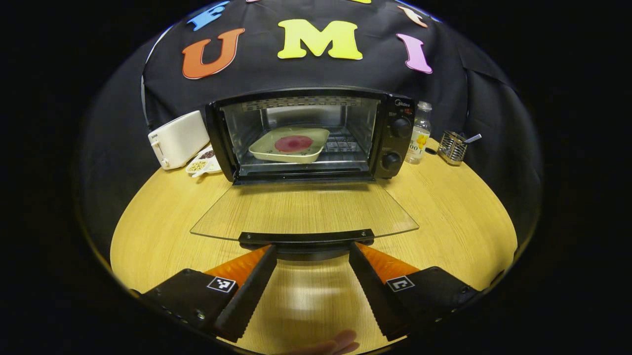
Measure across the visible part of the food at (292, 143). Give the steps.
Physical size ≈ 8.1 cm
Edges: (274, 146), (313, 141)
Size in the image = sqrt((313 - 274)^2 + (146 - 141)^2) = 39 px
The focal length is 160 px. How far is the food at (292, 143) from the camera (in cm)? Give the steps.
Depth = focal length * physical size / size in the image = 160 * 8.1 / 39 = 33.2 cm
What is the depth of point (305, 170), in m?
0.28
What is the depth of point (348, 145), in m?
0.33
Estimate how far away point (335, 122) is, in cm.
44.9
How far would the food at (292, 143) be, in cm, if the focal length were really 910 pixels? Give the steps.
Depth = focal length * physical size / size in the image = 910 * 8.1 / 39 = 189.0 cm
